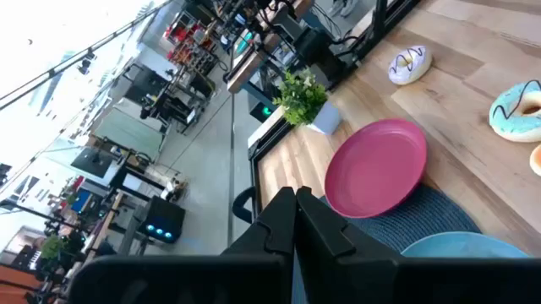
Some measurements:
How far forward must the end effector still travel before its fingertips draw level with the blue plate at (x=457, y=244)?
About 17.0 centimetres.
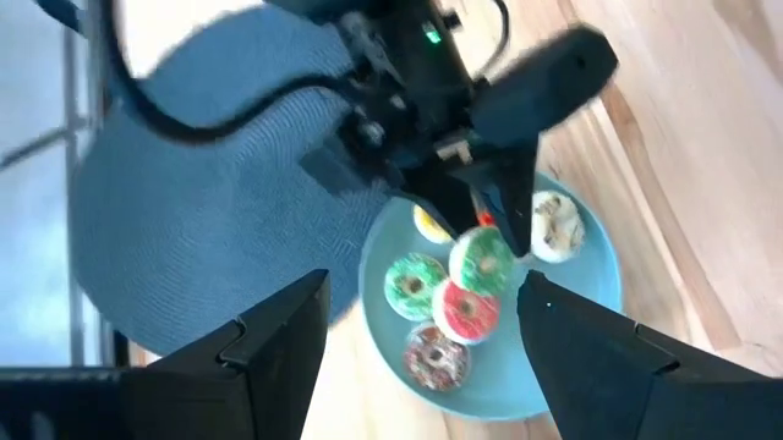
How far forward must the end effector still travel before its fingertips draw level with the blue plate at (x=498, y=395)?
About 12.7 centimetres.
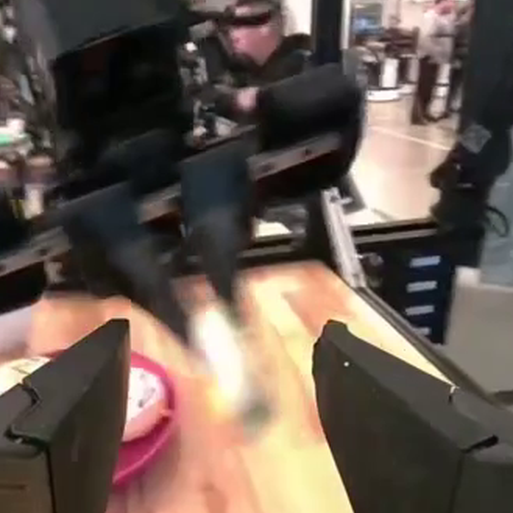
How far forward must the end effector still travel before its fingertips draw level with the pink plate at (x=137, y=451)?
About 23.5 centimetres.
